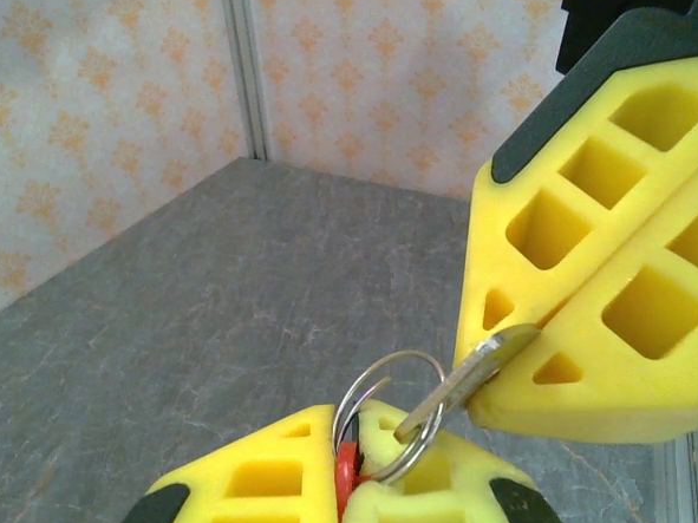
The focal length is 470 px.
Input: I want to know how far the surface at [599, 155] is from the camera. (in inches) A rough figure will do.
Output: About 3 in
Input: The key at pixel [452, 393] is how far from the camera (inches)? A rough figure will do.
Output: About 3 in
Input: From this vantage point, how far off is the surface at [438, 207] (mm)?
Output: About 721 mm
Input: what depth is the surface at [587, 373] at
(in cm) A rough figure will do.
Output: About 7 cm
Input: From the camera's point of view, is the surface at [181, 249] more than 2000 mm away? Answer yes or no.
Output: No
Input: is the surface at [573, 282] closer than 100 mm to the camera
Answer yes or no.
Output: Yes
